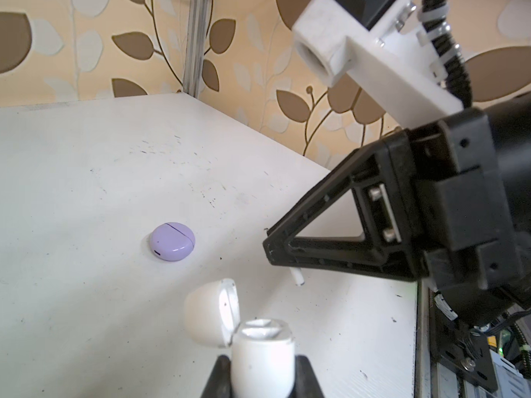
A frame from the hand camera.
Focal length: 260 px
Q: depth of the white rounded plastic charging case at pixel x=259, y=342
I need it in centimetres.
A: Somewhere near 7.5 centimetres.
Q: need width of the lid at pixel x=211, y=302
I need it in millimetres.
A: It's about 19 millimetres across.
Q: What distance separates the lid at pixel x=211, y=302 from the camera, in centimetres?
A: Somewhere near 8.6 centimetres.
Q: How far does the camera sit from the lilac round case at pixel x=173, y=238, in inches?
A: The lilac round case at pixel x=173, y=238 sits about 11.5 inches away.
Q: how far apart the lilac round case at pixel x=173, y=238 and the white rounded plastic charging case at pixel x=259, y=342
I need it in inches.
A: It's about 9.4 inches.
